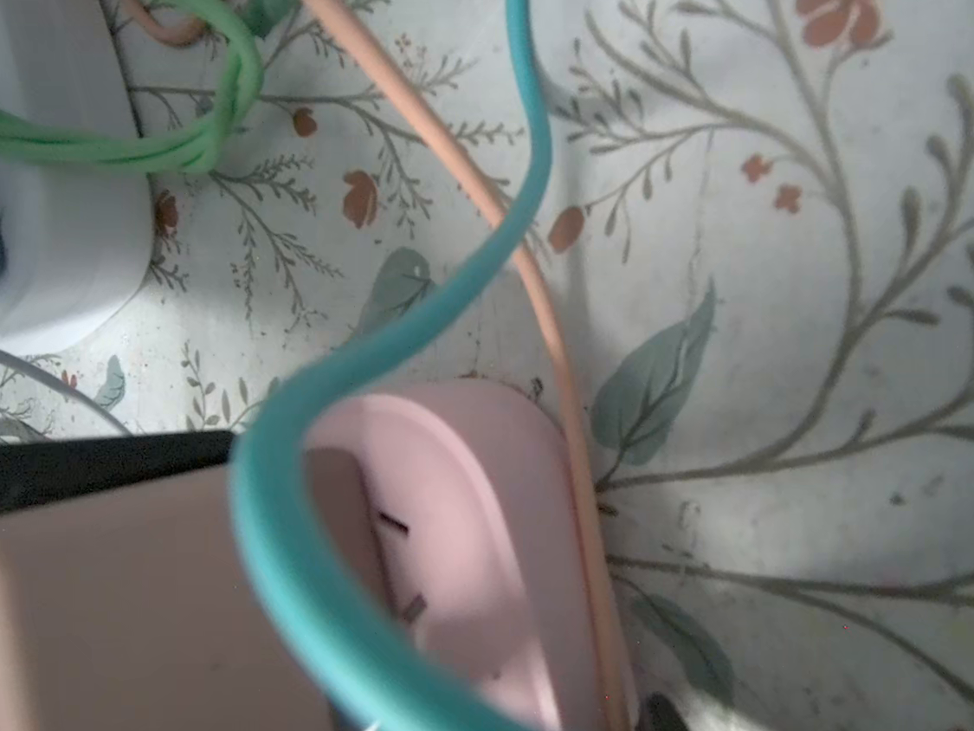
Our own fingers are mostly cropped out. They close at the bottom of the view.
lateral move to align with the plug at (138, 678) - 4.3cm left
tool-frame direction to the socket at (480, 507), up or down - up
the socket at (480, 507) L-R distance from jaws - 0.7cm left
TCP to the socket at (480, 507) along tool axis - 1.1cm
